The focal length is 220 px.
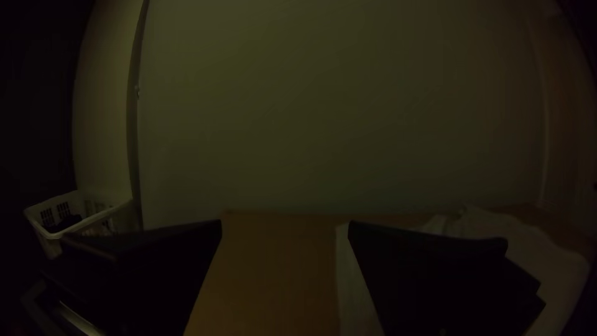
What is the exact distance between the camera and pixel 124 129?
2.030ft

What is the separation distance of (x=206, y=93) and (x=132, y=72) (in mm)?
355

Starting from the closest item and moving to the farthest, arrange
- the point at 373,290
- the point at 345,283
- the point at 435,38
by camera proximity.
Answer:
the point at 373,290, the point at 345,283, the point at 435,38

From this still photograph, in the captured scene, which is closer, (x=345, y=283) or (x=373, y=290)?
(x=373, y=290)

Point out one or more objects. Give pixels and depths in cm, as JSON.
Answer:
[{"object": "shirt", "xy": [354, 280], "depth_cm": 27.0}]

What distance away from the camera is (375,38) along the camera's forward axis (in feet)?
1.593

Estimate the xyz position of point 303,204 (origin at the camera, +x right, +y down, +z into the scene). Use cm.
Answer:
(5.0, 9.3, 58.7)

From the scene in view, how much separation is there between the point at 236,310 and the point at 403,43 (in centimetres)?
72.6

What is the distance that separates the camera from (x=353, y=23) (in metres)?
0.483

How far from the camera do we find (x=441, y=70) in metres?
0.476

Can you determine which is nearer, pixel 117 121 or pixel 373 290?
pixel 373 290

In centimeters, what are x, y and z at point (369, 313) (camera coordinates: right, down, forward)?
(10.1, 17.2, 20.1)

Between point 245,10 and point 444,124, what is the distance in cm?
68.6

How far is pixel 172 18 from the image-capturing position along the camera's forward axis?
523mm

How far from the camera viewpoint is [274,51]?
0.522m

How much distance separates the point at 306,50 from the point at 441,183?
56.2cm

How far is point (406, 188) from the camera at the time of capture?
1.809 ft

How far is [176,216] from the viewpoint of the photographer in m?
0.637
